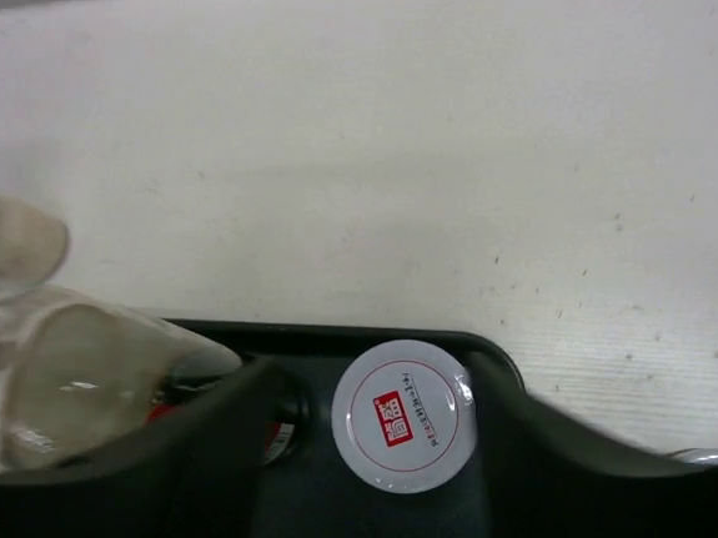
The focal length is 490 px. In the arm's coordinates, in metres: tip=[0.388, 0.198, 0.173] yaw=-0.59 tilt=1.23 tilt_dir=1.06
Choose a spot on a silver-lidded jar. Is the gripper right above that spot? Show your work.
Silver-lidded jar: at (403, 415)
Going straight down, the gripper lands at: (406, 395)
Gap right in the picture ≈ -0.002 m
Gap up in the picture ≈ -0.008 m
Picture right, in the arm's axes = (cos(yaw), sin(yaw)) = (cos(-0.59), sin(-0.59)) = (0.831, -0.556)
Picture up, in the arm's axes = (-sin(yaw), cos(yaw)) = (0.556, 0.831)
Move = gap right × picture right + gap up × picture up = -0.002 × (0.831, -0.556) + (-0.008) × (0.556, 0.831) = (-0.006, -0.006) m
New position = tip + move = (0.388, 0.198) + (-0.006, -0.006) = (0.382, 0.192) m
Distance to move = √((-0.006)² + (-0.006)²) = 0.008 m
Lined up (within 0.02 m)? 0.008 < 0.02, so yes
